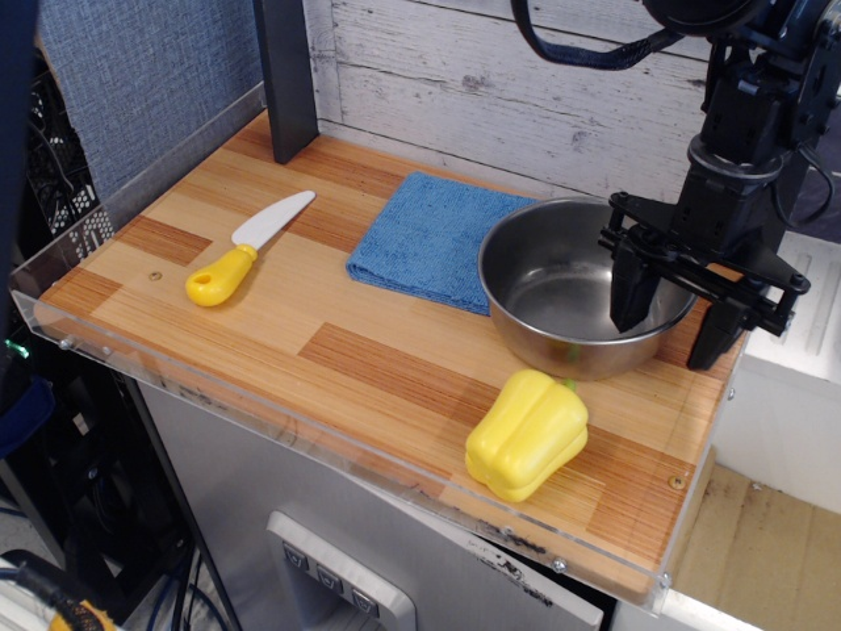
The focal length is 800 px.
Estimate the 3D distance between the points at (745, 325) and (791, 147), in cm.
9.1
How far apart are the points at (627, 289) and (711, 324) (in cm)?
4.6
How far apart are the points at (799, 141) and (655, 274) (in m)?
0.10
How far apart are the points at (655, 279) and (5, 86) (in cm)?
36.0
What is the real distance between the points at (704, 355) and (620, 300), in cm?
5.0
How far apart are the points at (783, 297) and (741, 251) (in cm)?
2.9
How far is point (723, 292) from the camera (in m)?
0.38
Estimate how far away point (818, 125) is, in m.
0.34
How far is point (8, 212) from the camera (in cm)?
12.8
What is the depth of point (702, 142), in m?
0.35
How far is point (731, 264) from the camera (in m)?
0.37
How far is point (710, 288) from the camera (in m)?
0.39
